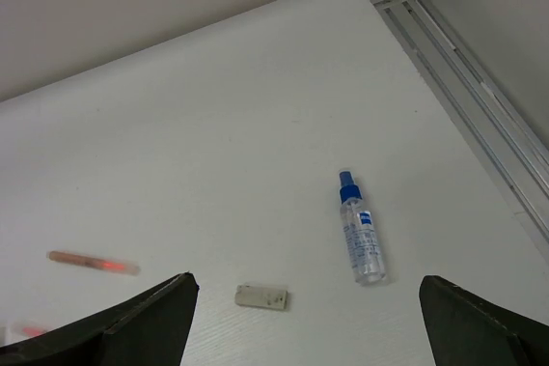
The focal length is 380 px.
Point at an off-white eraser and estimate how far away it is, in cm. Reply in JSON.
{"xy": [249, 295], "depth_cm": 39.8}
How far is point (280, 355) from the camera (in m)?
0.376
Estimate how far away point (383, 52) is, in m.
0.516
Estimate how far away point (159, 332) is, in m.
0.116
